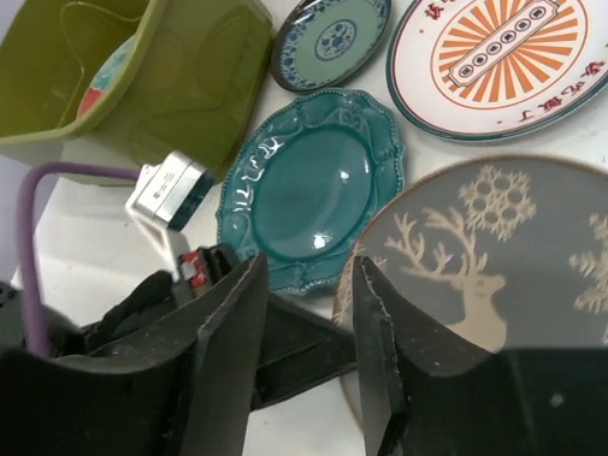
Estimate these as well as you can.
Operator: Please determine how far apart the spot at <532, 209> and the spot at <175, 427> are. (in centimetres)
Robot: 24.2
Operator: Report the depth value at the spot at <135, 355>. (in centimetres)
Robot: 7.2
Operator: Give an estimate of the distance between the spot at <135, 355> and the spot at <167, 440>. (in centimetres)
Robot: 1.4
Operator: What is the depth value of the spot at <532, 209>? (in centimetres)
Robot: 25.7
